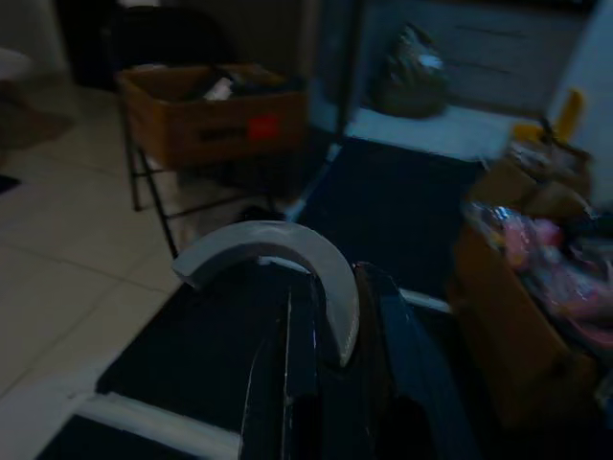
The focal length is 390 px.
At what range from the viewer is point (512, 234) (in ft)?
3.096

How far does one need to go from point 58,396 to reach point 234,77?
97.8cm

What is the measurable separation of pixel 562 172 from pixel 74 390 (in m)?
1.639

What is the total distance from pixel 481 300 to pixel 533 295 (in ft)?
0.492

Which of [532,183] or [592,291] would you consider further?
[532,183]

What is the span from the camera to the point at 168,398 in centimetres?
93.5

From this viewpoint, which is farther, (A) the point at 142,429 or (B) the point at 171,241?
(B) the point at 171,241

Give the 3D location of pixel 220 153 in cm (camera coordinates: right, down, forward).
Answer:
(-23.6, -19.5, 107.8)

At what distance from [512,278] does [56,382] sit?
1129 mm

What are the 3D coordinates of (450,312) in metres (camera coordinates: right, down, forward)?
(0.446, 0.273, 1.209)

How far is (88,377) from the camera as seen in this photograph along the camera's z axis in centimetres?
98.2

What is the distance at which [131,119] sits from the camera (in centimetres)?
108.5

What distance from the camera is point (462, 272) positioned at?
109.7cm

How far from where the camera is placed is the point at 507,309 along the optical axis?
89.9cm

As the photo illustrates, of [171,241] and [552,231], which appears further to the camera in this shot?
[171,241]

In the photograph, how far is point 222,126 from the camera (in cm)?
104.2

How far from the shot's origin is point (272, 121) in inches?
44.26

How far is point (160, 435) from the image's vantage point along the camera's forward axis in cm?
87.1

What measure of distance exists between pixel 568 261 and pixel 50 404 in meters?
1.295

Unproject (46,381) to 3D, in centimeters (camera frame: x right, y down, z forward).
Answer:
(-65.0, 39.3, 97.6)

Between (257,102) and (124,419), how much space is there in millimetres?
850
